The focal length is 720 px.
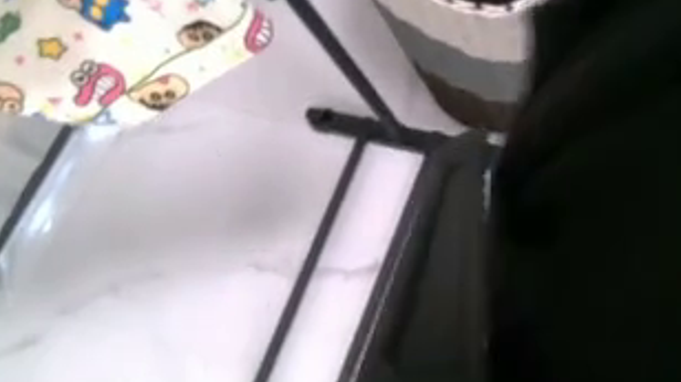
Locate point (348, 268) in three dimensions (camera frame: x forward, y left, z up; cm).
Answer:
(122.5, -2.0, -13.2)

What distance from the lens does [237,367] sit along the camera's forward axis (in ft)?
4.051

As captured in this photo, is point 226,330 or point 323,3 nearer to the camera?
point 226,330

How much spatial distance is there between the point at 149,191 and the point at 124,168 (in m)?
0.087

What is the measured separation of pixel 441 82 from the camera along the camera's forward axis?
108.0cm

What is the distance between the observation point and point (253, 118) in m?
1.439

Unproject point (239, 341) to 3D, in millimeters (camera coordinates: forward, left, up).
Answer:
(1253, 161, -255)

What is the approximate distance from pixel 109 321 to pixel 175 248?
17.3 centimetres

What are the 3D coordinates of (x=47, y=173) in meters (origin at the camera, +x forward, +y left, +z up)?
(1.582, 0.590, 0.037)

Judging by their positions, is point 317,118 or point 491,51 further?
point 317,118

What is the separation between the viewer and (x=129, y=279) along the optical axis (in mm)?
1403

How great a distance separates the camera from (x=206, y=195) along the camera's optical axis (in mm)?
1410

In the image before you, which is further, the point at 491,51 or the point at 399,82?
the point at 399,82

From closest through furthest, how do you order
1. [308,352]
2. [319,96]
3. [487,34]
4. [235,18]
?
[235,18], [487,34], [308,352], [319,96]

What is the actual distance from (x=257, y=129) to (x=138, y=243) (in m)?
0.311

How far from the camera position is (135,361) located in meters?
1.323

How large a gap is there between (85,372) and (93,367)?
0.020 meters

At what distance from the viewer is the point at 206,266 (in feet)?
4.412

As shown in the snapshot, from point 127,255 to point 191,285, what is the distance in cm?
16.7

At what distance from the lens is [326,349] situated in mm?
1179

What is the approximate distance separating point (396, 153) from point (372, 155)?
1.82 inches

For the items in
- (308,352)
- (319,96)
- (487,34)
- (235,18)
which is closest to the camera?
(235,18)

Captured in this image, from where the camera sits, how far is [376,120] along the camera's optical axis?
4.229ft
